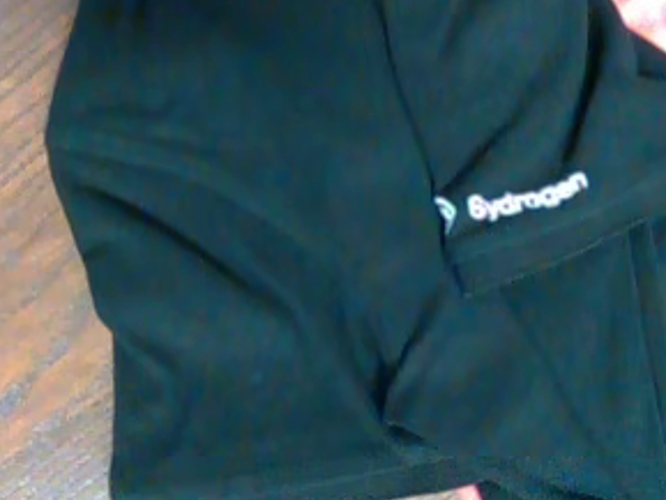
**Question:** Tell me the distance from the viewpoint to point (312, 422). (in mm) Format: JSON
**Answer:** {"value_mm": 298}

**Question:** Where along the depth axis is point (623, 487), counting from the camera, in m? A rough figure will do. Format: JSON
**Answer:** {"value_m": 0.30}

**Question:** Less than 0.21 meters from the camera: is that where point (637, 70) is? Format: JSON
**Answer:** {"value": false}

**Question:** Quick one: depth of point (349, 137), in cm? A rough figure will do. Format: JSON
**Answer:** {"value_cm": 31}

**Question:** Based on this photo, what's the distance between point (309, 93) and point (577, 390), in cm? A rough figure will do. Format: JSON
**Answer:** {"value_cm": 16}

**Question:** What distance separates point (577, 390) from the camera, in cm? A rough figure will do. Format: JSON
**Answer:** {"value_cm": 31}

